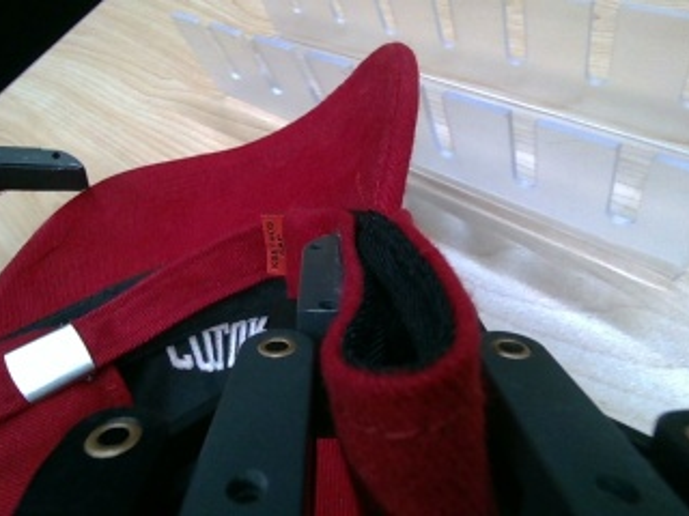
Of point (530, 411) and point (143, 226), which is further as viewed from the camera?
point (143, 226)

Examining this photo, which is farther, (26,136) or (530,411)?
(26,136)

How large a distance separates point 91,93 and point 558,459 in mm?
440

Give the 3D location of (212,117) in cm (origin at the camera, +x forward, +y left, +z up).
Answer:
(32.7, 9.4, 10.0)

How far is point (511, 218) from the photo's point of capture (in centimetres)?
22.9

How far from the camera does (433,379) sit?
0.062 m

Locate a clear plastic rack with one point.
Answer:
[563,138]

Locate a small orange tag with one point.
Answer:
[272,244]

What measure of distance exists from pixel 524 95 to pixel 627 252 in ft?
0.343

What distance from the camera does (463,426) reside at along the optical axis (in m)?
0.064

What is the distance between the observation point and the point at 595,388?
0.186 meters

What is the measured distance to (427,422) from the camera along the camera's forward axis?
0.061 metres

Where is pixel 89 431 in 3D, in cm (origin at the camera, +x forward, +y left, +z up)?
(5.9, 3.3, -2.3)

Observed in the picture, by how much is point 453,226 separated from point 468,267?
24 mm

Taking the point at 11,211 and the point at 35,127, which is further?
the point at 35,127

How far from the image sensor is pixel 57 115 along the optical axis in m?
0.386

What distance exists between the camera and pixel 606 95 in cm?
22.9

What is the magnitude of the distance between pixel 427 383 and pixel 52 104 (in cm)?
45.3

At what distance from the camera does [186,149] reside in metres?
0.319
